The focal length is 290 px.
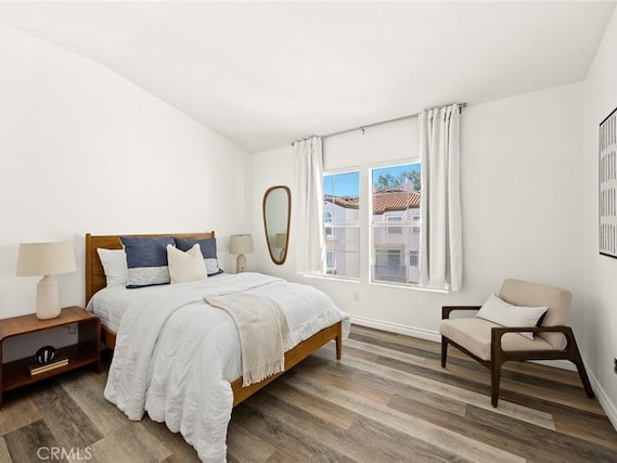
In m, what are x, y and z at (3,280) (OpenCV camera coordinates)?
(-2.54, 0.41, 2.34)

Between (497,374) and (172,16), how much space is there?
11.8 ft

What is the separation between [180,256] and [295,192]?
74.5 inches

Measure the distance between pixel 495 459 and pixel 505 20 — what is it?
271 cm

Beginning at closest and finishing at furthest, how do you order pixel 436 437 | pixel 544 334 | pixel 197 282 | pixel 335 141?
pixel 436 437
pixel 544 334
pixel 197 282
pixel 335 141

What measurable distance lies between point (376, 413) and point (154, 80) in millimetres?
3812

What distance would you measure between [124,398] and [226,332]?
951 millimetres

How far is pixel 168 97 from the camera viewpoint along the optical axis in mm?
3471

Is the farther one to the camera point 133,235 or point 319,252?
point 319,252

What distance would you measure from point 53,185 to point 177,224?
52.5 inches

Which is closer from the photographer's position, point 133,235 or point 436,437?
point 436,437

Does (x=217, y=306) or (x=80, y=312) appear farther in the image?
(x=80, y=312)

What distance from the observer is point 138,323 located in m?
2.07

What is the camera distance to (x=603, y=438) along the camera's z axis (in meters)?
1.80

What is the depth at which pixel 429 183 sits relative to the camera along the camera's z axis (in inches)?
126

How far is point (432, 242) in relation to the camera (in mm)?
3183

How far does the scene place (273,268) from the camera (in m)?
4.61

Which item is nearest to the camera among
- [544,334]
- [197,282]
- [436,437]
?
[436,437]

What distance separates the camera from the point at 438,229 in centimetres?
313

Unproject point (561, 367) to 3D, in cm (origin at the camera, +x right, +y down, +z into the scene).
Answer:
(223, 120, 269)

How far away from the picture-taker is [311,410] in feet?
6.66

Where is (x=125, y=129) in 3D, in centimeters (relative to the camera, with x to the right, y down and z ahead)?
(-205, -114, 319)

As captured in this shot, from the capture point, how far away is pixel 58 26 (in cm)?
244
